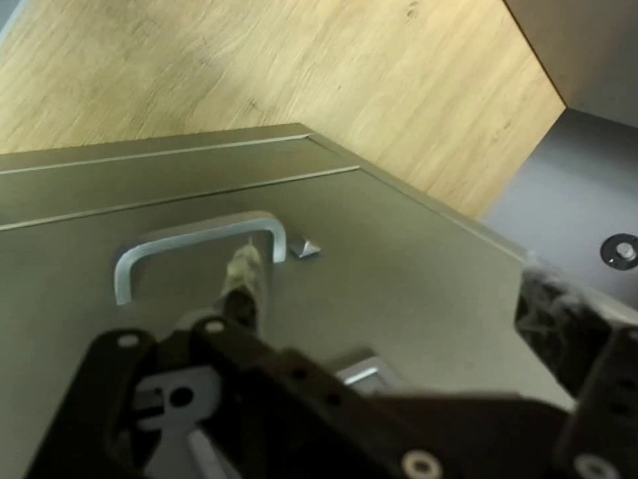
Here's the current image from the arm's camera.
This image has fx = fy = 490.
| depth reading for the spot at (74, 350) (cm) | 20 |
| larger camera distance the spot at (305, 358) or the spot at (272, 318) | spot at (272, 318) |
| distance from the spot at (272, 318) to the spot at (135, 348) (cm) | 13 |
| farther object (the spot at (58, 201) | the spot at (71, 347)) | spot at (58, 201) |
